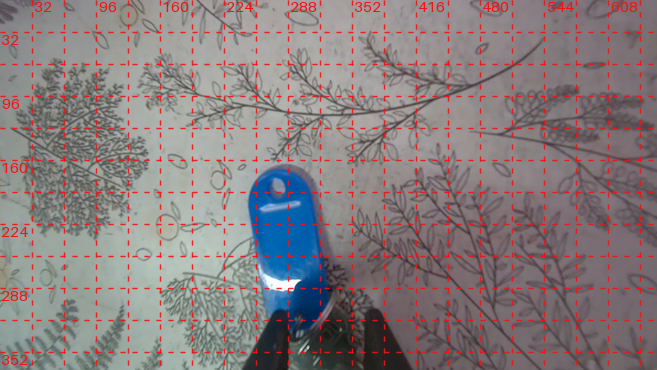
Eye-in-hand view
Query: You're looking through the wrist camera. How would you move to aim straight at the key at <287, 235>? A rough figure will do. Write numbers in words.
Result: One centimetre left, then two centimetres up.
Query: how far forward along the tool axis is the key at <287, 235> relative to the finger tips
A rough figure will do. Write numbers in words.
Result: Two centimetres.
